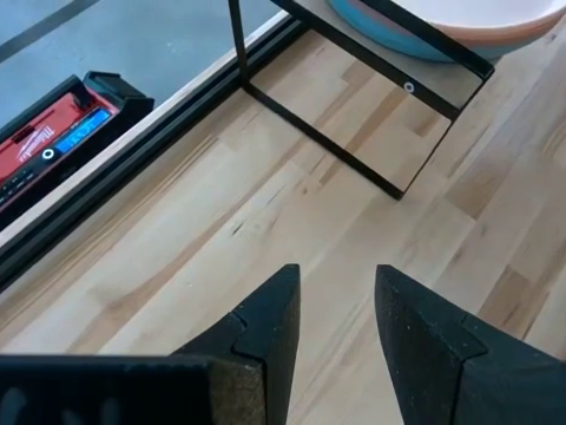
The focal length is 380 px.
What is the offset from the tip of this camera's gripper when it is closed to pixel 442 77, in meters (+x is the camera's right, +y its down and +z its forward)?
(0.082, -0.104, 0.123)

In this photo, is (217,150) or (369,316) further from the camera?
(217,150)

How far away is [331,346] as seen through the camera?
31.1 cm

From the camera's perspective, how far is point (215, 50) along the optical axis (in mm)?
1568

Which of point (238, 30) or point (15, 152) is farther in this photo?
point (15, 152)

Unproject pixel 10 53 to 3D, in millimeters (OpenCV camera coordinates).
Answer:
(-1060, -618, 1550)

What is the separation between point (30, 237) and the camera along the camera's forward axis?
332 millimetres

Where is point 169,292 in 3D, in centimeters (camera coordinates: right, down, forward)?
(-9.5, 6.7, 32.8)

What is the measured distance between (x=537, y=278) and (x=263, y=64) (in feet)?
1.146

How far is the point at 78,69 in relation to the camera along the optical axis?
1525 millimetres

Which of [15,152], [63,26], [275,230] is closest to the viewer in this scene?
[275,230]

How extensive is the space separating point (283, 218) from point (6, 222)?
78.8cm

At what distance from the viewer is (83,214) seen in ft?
1.147

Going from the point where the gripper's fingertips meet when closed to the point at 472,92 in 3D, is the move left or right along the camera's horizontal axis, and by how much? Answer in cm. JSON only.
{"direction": "right", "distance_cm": 9.0}

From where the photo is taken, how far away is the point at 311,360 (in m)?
0.307

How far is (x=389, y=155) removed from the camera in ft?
1.261

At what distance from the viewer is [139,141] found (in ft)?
1.193

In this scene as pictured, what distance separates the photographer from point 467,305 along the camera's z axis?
32.5 cm

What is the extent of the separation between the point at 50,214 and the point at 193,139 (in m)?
0.142

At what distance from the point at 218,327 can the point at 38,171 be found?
97.6 centimetres

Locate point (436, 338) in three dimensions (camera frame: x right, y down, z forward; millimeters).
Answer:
(27, 22, 65)

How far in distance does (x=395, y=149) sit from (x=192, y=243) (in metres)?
0.221

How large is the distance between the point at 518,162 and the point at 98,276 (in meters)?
0.420

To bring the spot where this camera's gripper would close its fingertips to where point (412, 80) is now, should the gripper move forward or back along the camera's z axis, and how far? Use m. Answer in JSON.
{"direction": "forward", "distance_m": 0.130}

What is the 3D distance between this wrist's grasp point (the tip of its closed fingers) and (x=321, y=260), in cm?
23.3

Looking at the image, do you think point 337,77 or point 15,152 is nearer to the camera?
point 337,77

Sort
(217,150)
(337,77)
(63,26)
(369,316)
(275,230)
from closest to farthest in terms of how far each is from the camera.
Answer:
(369,316)
(275,230)
(217,150)
(337,77)
(63,26)
